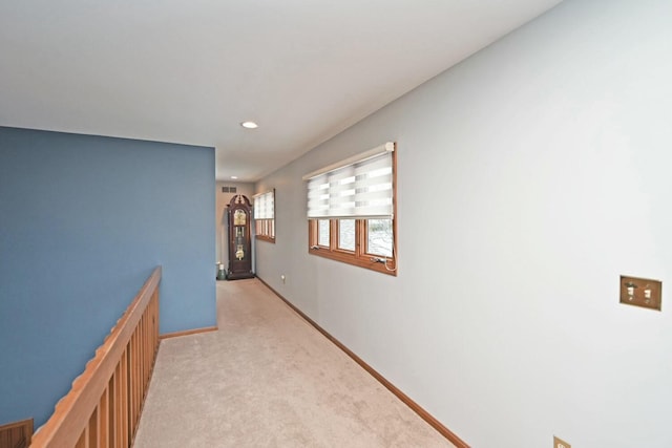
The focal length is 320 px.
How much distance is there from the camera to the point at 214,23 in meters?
1.52

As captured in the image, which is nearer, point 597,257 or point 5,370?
point 597,257

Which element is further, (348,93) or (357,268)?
(357,268)

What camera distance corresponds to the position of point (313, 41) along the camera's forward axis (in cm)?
167

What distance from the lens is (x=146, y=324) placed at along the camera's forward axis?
267 cm

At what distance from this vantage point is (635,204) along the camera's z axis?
1162 millimetres

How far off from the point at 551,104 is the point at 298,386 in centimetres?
250

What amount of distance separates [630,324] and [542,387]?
492 millimetres

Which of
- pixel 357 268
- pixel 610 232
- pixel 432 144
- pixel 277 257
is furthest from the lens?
pixel 277 257

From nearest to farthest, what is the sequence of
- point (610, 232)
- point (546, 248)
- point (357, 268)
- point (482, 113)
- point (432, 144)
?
point (610, 232)
point (546, 248)
point (482, 113)
point (432, 144)
point (357, 268)

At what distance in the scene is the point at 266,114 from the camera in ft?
9.18

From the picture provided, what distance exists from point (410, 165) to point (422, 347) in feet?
4.14

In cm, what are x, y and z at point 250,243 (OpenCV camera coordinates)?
(-192, 45, 728)

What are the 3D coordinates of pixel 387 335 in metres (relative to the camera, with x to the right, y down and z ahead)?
(0.41, 0.88, 2.57)

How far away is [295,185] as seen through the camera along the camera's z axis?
15.3ft

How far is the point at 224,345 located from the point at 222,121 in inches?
90.5

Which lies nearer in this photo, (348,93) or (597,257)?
(597,257)

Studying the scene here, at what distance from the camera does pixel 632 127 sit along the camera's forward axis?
1170mm

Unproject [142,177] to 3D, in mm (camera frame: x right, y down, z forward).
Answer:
(-2161, -515, 3615)

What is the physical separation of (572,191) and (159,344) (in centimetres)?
388

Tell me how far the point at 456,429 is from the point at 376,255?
1.39 metres

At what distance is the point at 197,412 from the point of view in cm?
225

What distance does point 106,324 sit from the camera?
3.42 m
